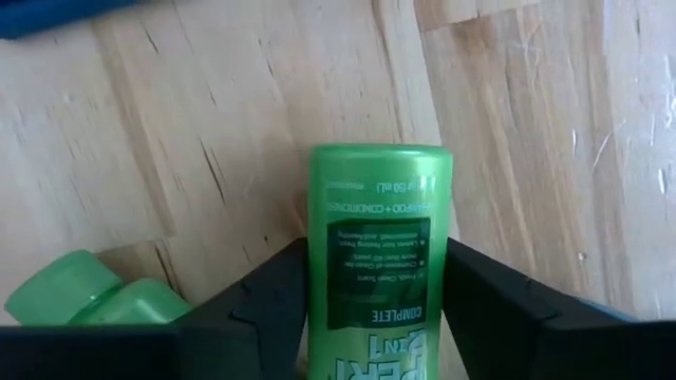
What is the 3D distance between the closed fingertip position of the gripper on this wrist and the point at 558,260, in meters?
0.058

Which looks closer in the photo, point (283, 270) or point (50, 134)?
point (283, 270)

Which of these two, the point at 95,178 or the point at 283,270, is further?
the point at 95,178

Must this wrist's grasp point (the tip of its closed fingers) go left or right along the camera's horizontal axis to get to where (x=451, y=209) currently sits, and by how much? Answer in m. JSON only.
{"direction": "right", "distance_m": 0.023}

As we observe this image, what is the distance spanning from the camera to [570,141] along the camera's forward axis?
105mm

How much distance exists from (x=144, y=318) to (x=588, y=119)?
0.138m

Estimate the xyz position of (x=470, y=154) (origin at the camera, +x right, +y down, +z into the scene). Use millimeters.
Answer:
(38, -11, 105)

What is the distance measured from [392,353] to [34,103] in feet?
0.407

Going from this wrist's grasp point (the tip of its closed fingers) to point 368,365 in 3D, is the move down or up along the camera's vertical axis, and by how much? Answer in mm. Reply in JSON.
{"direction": "down", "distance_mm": 24}

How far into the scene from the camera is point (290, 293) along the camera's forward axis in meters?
0.077

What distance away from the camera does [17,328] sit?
0.035m

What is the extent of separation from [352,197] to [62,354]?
0.057 meters

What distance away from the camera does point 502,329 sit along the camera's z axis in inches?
2.69

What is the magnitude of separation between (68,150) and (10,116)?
0.019m

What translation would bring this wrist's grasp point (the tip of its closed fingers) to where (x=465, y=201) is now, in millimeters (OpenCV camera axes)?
(27, -15, -2)

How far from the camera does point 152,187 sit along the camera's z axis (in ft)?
0.345

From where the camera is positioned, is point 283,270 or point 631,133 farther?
point 631,133

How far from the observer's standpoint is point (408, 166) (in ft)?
0.259

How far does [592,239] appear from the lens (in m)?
0.109

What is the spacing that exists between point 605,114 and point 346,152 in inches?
3.30

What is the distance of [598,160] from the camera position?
106mm

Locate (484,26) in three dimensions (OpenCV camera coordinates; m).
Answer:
(0.041, -0.048, 0.099)

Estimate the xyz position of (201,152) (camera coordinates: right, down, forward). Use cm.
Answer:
(-4.4, -1.2, 10.4)

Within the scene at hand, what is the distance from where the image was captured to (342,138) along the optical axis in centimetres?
10.4

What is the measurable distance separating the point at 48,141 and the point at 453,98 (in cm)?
12.3
